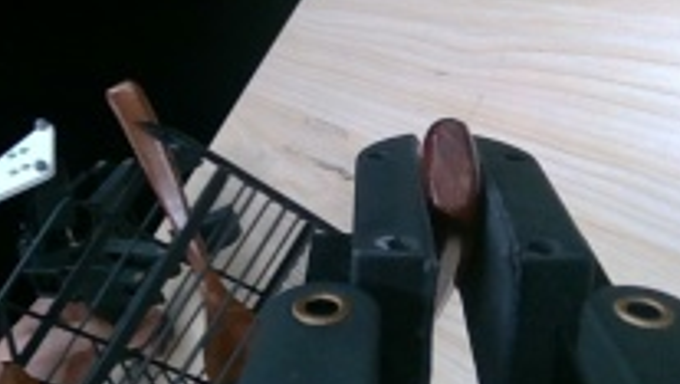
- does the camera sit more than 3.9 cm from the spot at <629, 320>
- Yes
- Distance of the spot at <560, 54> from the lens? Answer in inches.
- Roughly 14.3 in
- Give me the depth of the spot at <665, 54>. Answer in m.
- Roughly 0.314 m
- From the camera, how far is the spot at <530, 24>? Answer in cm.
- Roughly 38.8 cm
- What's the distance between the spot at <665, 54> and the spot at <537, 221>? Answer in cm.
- Roughly 27.1 cm
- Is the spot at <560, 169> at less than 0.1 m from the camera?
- No
